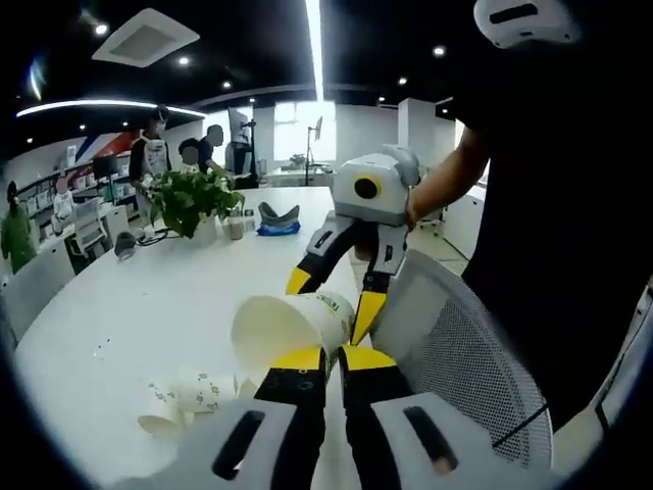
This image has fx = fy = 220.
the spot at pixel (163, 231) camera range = 86.5 cm.
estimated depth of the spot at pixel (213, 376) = 22.2 cm.
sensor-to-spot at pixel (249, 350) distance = 12.0 cm.
